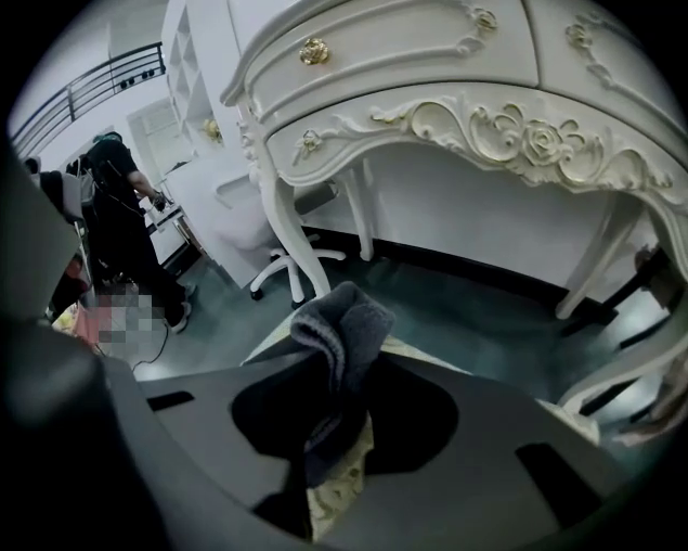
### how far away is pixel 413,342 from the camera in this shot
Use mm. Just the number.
551

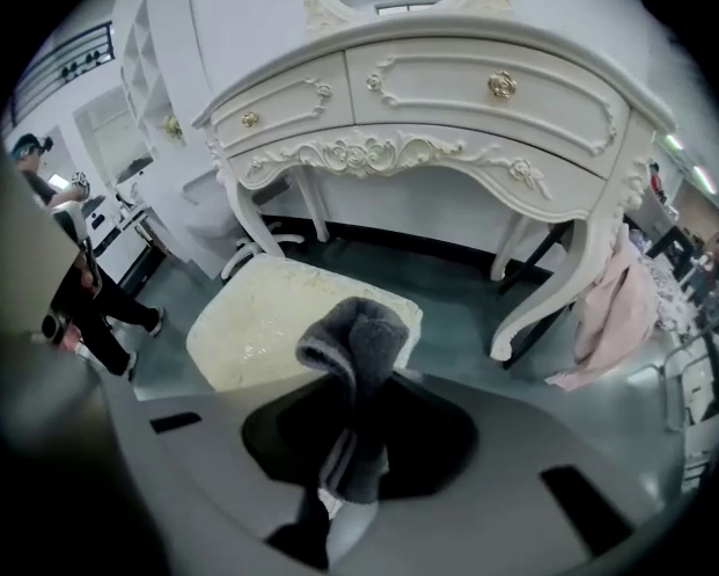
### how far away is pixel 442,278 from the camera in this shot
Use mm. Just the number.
787

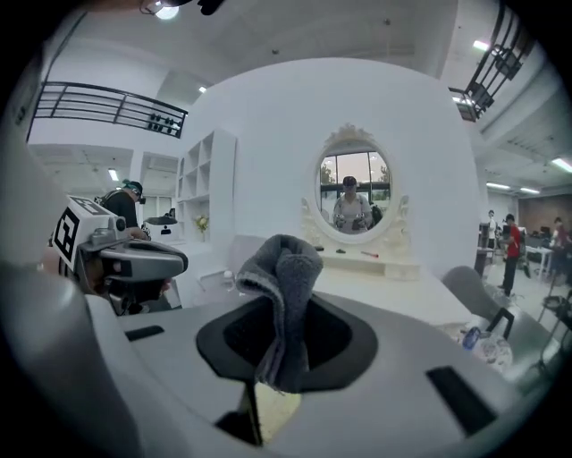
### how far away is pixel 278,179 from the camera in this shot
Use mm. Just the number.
975

